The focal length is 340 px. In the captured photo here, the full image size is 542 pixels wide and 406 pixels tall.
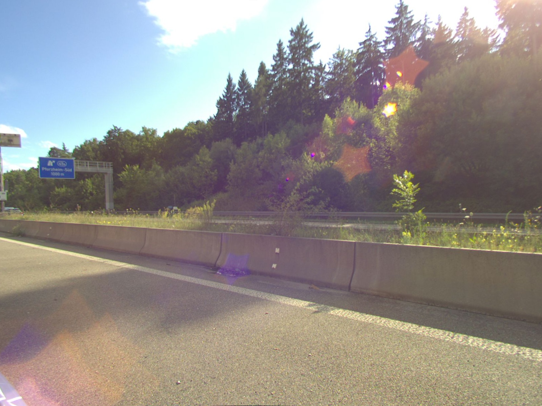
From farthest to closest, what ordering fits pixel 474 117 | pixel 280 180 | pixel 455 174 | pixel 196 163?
pixel 196 163 > pixel 280 180 > pixel 455 174 > pixel 474 117

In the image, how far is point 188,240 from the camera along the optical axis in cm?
904

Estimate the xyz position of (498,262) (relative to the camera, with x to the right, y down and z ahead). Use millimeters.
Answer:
(3069, 787, 4728)

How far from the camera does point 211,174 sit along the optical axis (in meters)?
44.8

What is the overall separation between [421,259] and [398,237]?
1082mm

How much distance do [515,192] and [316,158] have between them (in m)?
15.4

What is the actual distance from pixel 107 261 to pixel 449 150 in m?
22.1

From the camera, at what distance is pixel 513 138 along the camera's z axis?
21758mm

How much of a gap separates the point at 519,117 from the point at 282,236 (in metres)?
21.0

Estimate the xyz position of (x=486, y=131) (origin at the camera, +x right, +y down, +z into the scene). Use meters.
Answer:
(13.11, -4.24, 21.28)

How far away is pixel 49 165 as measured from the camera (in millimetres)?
48065

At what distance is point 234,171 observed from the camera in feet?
137

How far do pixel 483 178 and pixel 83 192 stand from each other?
2699 inches

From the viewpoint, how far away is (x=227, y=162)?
52.2 metres

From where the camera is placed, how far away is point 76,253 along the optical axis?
10946mm

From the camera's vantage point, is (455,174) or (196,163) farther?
(196,163)

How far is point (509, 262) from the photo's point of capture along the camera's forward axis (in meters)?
4.68

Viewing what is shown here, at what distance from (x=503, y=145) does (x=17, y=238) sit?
29683 mm

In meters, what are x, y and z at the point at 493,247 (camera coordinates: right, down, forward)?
(3.23, 0.63, 5.08)

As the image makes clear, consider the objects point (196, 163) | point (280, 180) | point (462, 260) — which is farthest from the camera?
point (196, 163)

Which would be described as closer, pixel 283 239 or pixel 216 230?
pixel 283 239

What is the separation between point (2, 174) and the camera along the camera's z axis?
25.8m

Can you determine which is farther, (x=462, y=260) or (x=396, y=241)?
(x=396, y=241)
